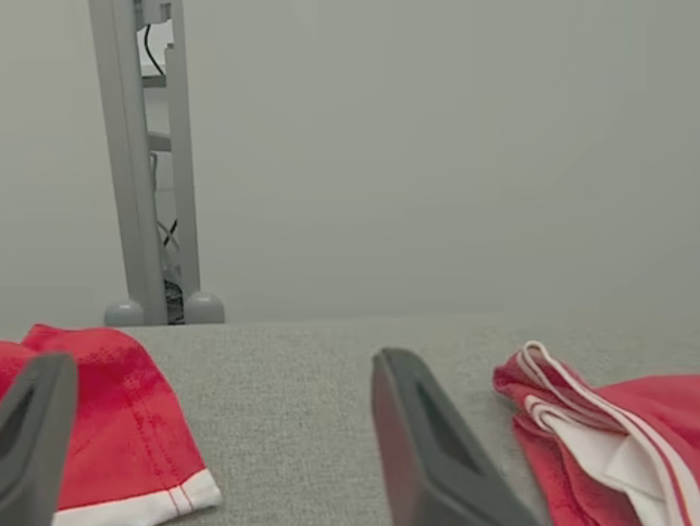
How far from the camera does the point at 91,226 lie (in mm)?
630

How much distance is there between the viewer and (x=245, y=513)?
0.26 meters

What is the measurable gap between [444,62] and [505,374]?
1.180 feet

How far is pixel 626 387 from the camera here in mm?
327

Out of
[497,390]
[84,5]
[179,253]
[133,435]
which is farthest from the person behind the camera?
[179,253]

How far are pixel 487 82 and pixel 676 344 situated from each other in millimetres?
311

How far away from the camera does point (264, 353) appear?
370 millimetres

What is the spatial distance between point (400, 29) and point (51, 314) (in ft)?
1.31

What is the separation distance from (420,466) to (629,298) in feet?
2.28

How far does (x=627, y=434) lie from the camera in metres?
0.28

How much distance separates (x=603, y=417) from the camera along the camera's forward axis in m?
0.28

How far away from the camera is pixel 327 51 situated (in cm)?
61.0

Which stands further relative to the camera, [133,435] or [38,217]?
[38,217]

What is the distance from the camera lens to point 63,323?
66.3 cm

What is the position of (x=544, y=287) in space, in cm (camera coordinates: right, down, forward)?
(17.3, 2.2, 72.0)

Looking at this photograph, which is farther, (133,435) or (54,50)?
(54,50)

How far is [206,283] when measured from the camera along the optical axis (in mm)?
682

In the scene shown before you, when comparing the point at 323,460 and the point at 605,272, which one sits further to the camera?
the point at 605,272

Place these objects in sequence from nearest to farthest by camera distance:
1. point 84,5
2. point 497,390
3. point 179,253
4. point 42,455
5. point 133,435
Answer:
point 42,455
point 133,435
point 497,390
point 84,5
point 179,253

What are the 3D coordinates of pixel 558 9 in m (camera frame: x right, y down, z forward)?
(0.163, -0.201, 0.618)

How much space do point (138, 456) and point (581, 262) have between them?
53.7cm

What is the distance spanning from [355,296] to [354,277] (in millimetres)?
20

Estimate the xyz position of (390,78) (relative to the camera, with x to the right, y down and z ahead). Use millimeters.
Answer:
(32, -153, 625)
